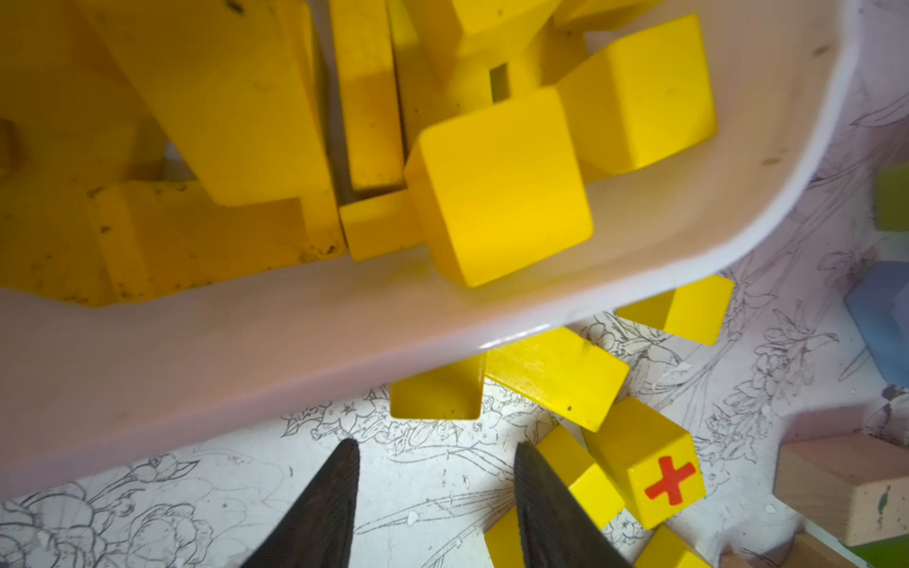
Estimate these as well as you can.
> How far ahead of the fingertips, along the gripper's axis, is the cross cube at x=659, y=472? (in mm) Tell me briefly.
14 millimetres or so.
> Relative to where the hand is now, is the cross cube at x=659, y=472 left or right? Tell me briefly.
That's right.
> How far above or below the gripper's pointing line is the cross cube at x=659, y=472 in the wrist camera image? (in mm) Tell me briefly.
Just 27 millimetres down.
